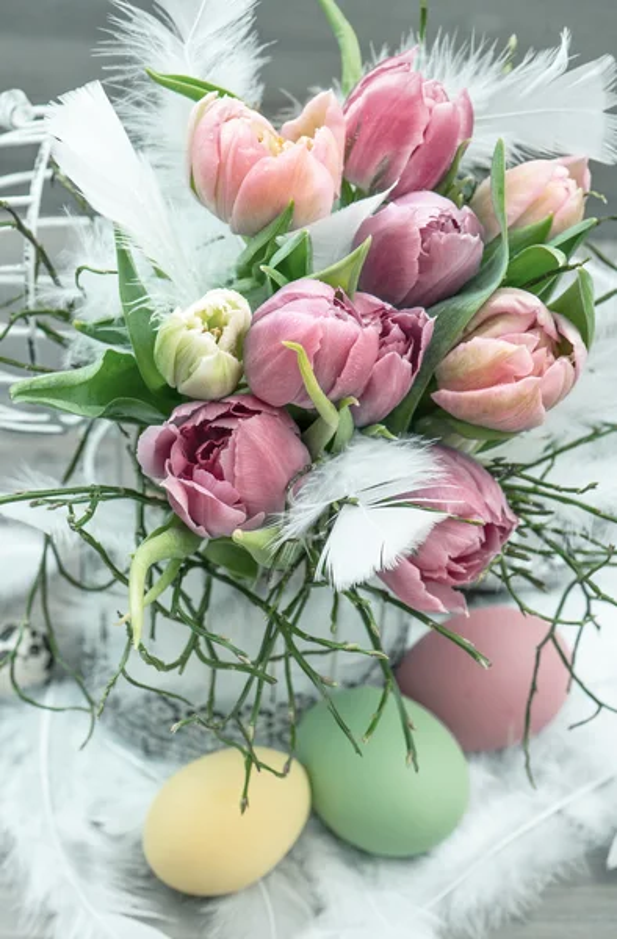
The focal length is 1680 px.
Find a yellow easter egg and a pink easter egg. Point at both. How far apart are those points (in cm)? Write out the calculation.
Yellow easter egg: at (220, 825), depth ≈ 51.2 cm
Pink easter egg: at (492, 687), depth ≈ 56.2 cm
Gap in the image plane ≈ 9.5 cm
Depth gap = 56.2 - 51.2 = 5.0 cm
Total distance = √(gap in the image plane² + depth gap²) = √(9.5² + 5.0²) = 10.7 cm
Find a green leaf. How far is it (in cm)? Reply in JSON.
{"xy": [461, 304], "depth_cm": 44.1}
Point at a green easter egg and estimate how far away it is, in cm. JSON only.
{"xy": [384, 775], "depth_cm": 52.5}
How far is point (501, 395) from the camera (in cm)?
42.6
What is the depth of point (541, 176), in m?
0.46
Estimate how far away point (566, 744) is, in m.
0.60
